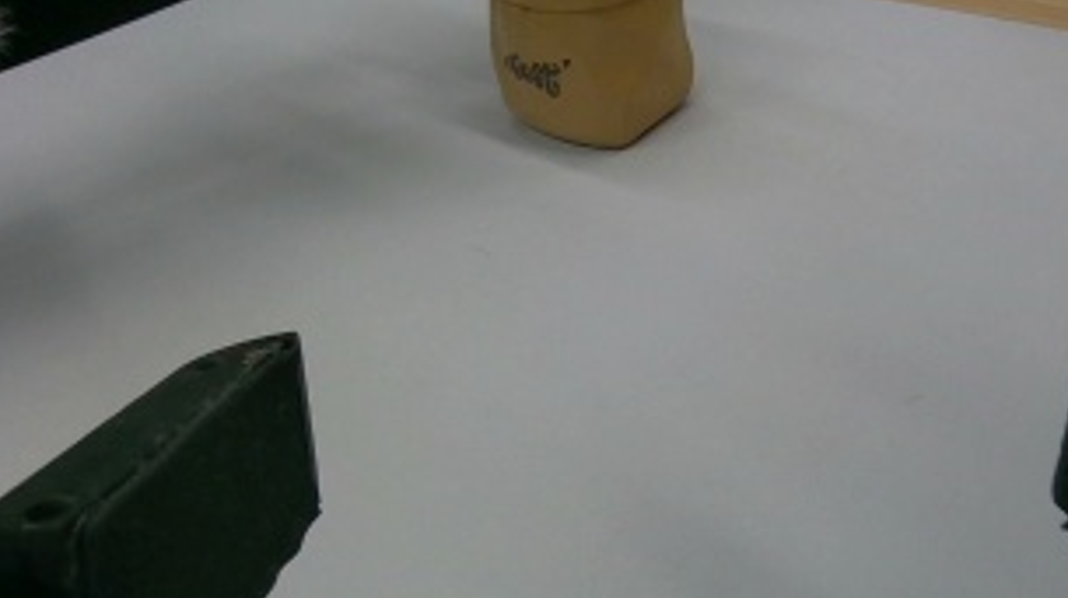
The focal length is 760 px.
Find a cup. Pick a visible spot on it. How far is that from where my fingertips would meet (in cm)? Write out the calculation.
Where the fingertips would meet: at (675, 351), depth ≈ 11.2 cm
Cup: at (590, 36), depth ≈ 27.7 cm
Ahead = object depth - fingertip depth = 27.7 - 11.2 = 16.5 cm
Right of the fingertips ≈ -1.8 cm
Down from the fingertips ≈ -10.5 cm
Total distance = sqrt(ahead^2 + right^2 + down^2) = sqrt(16.5^2 + (-1.8)^2 + (-10.5)^2) = 19.6 cm
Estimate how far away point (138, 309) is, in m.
0.277
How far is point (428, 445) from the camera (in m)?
0.207
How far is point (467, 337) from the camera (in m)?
0.238
